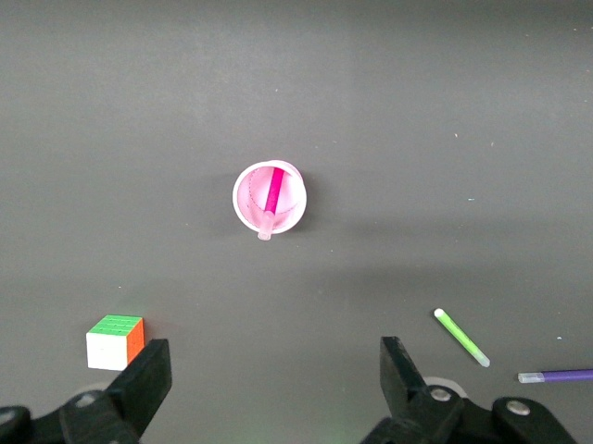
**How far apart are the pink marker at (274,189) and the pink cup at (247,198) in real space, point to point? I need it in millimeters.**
42 mm.

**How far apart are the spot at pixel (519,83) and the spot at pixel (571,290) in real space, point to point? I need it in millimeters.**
333 mm.

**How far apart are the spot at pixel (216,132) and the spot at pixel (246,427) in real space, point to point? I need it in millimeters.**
511 mm.

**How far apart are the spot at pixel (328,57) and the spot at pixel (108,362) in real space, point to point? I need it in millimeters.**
552 mm.

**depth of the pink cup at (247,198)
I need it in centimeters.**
50.3 cm.

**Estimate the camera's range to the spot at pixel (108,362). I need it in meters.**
0.544 m.

